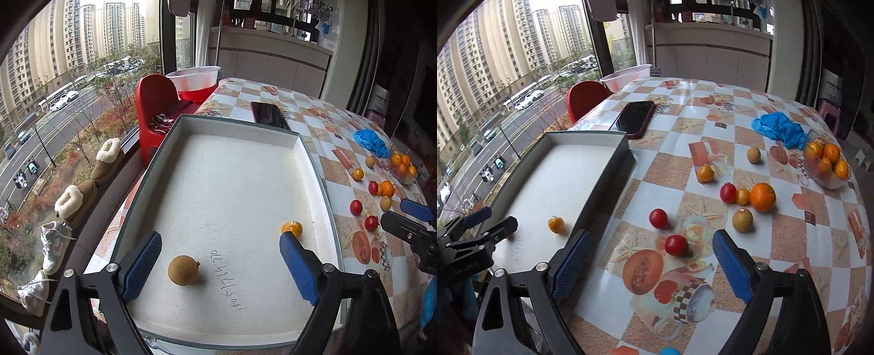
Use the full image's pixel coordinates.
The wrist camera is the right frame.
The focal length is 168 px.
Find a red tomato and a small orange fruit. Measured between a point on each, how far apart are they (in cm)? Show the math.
Red tomato: at (676, 245), depth ≈ 15.9 cm
Small orange fruit: at (556, 224), depth ≈ 18.5 cm
Difference across the image ≈ 14.6 cm
Depth difference = 18.5 - 15.9 = 2.6 cm
Total distance = √(difference across the image² + depth difference²) = √(14.6² + 2.6²) = 14.8 cm
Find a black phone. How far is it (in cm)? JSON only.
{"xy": [636, 119], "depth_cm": 34.6}
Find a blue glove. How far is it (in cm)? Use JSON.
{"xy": [778, 130], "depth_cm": 25.4}
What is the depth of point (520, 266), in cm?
16.4
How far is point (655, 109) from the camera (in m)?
0.389
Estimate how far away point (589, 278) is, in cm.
16.2
